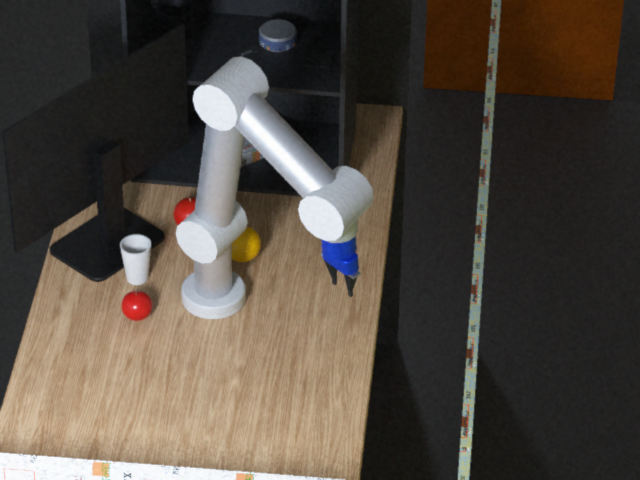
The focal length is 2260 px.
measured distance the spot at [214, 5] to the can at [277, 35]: 0.2 m
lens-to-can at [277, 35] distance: 5.1 m
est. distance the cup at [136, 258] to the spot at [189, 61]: 0.5 m
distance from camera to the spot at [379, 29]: 5.3 m
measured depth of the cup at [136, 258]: 4.9 m
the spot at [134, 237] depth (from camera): 4.9 m
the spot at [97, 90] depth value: 4.7 m
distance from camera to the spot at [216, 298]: 4.8 m
